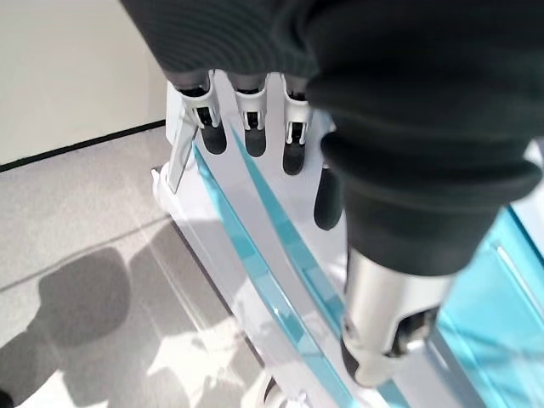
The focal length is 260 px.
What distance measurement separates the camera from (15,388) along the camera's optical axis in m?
0.47

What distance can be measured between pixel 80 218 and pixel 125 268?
144mm

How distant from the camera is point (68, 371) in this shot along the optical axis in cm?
51.0

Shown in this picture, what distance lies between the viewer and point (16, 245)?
0.53 meters

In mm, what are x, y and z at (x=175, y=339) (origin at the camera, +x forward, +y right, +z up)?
(598, -206, -260)

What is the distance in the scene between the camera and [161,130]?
683 mm

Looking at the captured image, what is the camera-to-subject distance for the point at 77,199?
1.924 ft

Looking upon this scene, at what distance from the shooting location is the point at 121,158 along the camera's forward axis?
634 millimetres

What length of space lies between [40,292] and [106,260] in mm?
125

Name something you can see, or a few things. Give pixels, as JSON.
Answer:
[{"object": "lowest drawer", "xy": [280, 256]}]

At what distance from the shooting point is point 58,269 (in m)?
0.54

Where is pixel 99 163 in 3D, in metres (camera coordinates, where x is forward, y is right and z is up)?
(0.615, -0.388, 0.144)

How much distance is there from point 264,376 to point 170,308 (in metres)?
0.29

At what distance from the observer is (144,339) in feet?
1.88

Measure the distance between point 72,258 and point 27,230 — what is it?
0.10m
